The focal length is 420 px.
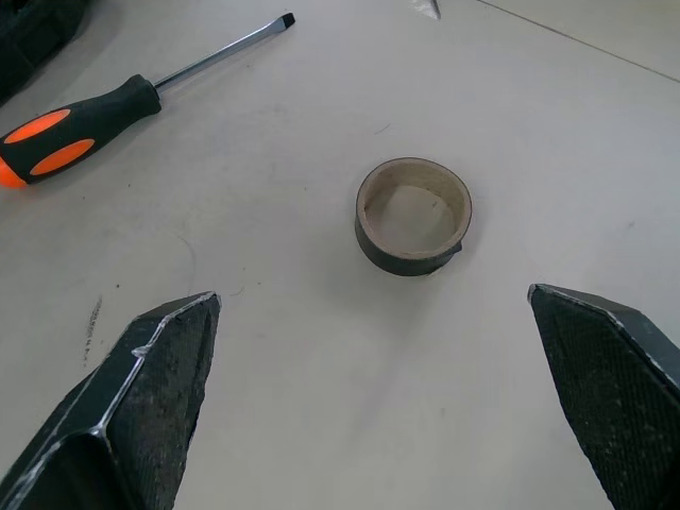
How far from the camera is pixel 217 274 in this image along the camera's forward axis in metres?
0.179

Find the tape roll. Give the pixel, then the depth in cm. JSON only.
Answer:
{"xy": [412, 218], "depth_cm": 18.8}

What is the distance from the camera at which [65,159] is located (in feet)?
0.661

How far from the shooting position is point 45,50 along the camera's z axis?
0.231m

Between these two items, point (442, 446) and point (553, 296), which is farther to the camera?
point (442, 446)

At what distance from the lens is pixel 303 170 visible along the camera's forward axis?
200 mm

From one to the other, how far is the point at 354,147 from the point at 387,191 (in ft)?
0.099

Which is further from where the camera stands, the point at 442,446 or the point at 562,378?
the point at 442,446

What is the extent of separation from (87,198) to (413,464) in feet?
0.597

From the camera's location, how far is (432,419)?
155 millimetres

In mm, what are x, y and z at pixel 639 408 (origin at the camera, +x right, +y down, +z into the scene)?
(48, 24, 65)

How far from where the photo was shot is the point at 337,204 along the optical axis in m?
0.193

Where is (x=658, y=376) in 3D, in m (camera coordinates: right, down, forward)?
(0.047, 0.018, 0.061)

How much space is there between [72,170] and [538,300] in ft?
0.696

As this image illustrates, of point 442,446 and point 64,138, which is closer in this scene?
point 442,446

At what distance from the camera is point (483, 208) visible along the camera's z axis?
19.1cm

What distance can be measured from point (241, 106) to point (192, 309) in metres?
0.157

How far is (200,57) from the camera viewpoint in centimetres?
22.8
